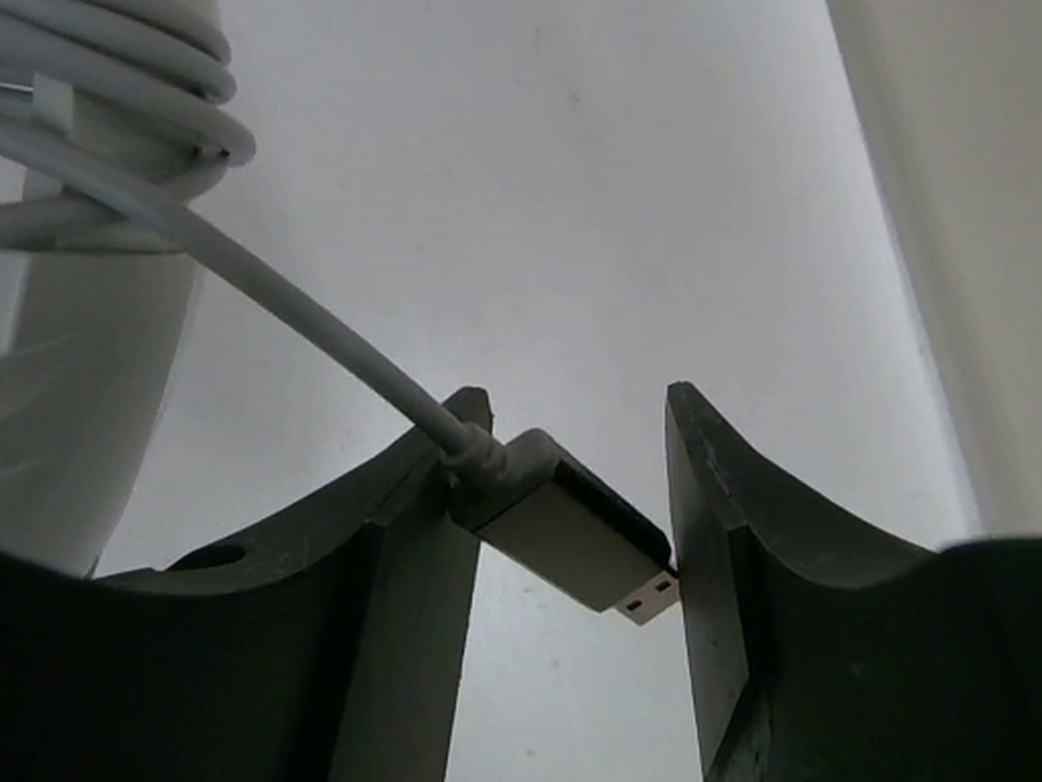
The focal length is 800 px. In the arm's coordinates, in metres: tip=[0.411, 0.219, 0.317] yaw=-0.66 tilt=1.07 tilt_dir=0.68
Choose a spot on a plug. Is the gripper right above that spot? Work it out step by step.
Plug: at (564, 523)
Spot straight below the gripper: (384, 417)
Offset right in the picture ≈ -0.012 m (as if seen from straight overhead; perspective puts the point's pixel right of the landing spot)
Offset up in the picture ≈ -0.018 m
Picture right, in the arm's axes = (cos(yaw), sin(yaw)) = (cos(-0.66), sin(-0.66)) = (0.790, -0.613)
Picture up, in the arm's axes = (-sin(yaw), cos(yaw)) = (0.613, 0.790)
Move = offset right × picture right + offset up × picture up = -0.012 × (0.790, -0.613) + (-0.018) × (0.613, 0.790) = (-0.021, -0.007) m
Goal = tip + move = (0.411, 0.219) + (-0.021, -0.007) = (0.390, 0.212) m
Distance to move = √((-0.021)² + (-0.007)²) = 0.022 m
Lined up (within 0.02 m)? 0.022 ≥ 0.02, so no
